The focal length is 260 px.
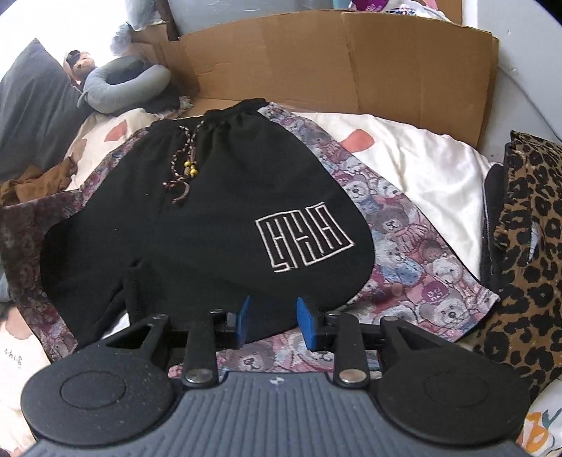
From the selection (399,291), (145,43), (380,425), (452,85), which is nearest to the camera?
(380,425)

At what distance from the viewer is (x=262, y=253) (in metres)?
0.26

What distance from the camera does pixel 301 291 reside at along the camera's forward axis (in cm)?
22.6

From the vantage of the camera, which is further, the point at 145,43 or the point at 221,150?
the point at 145,43

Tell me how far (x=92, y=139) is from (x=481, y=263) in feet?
2.79

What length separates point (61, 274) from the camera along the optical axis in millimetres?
306

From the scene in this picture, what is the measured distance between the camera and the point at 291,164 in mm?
343

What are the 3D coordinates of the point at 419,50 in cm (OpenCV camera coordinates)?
(20.0, -26.4, 25.5)

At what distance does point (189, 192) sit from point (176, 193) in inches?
0.99

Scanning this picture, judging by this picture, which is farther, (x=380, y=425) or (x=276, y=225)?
(x=276, y=225)

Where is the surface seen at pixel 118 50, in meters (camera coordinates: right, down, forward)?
(-0.543, -0.629, 0.576)

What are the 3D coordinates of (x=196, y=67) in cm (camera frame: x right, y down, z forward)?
(-23.4, -48.2, 59.7)

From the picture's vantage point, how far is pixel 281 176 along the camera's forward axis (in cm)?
33.1

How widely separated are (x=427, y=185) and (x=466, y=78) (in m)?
0.18

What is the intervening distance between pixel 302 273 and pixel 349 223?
3.10 inches

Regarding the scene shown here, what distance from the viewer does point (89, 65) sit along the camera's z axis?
539mm

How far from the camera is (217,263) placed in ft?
0.85

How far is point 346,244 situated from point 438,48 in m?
0.31

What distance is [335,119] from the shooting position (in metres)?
0.41

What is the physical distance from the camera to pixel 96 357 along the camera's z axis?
0.158 ft

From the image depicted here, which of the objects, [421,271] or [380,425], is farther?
[421,271]

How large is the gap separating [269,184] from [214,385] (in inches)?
11.61

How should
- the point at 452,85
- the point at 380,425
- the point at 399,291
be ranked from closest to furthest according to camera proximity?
the point at 380,425 → the point at 399,291 → the point at 452,85
